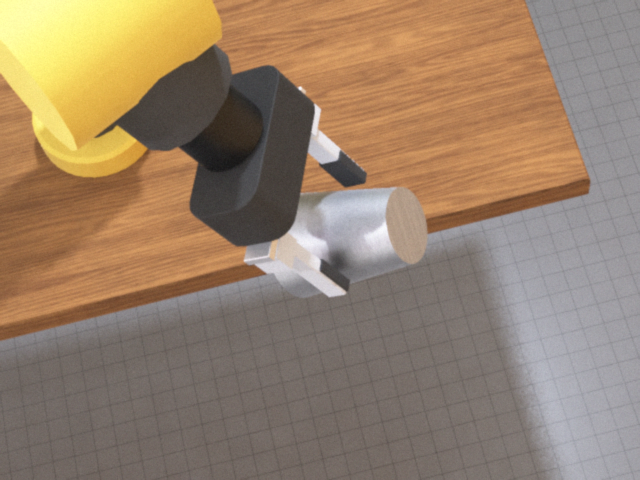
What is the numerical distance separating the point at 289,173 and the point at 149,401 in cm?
140.4

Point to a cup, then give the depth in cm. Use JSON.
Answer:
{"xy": [357, 233], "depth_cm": 83.5}

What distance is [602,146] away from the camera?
7.382 ft

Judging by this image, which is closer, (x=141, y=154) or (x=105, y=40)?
(x=105, y=40)

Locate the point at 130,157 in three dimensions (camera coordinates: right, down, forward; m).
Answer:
(-0.179, -0.078, 1.310)

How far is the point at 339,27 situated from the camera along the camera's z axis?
1.369 metres

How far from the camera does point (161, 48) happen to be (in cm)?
68.3

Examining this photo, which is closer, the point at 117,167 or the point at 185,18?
the point at 185,18

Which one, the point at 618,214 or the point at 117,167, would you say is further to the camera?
the point at 618,214

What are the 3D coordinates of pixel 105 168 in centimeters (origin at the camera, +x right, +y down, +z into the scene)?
(-20.2, -6.7, 130.5)

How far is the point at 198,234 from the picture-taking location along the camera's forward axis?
1.285 meters

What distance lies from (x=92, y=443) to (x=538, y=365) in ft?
2.256

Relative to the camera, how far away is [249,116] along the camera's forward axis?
0.762m

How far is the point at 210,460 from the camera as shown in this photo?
2.084 meters

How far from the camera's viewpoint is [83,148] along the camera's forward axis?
1296mm

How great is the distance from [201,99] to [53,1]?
0.097 meters

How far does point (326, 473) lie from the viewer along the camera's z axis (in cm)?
205.9

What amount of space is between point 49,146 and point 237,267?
21.3 cm
